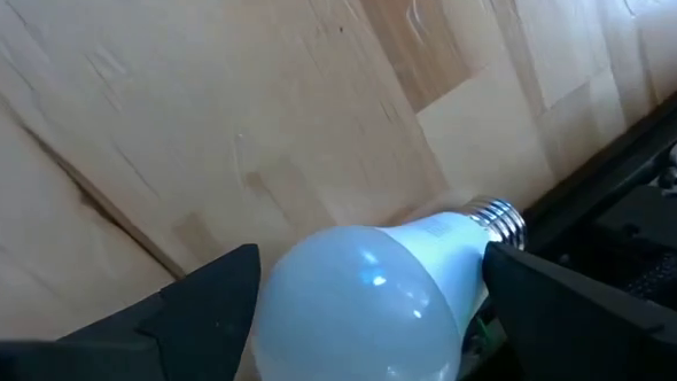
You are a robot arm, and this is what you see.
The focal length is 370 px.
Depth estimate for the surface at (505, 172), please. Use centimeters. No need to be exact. approximately 15cm
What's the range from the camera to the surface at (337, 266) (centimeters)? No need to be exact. approximately 9cm
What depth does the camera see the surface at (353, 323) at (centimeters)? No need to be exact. approximately 9cm
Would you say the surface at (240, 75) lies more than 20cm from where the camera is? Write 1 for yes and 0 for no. 0
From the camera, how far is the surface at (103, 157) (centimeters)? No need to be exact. approximately 11cm
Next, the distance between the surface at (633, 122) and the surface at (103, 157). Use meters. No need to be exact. approximately 0.20m
